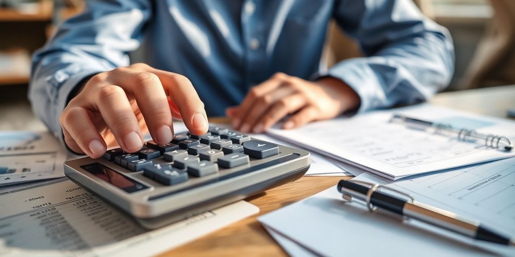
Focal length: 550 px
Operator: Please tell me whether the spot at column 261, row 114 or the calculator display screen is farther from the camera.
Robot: the spot at column 261, row 114
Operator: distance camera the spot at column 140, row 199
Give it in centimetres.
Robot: 31.4 centimetres
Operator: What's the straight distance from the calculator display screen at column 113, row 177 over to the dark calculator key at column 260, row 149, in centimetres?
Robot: 9.9 centimetres
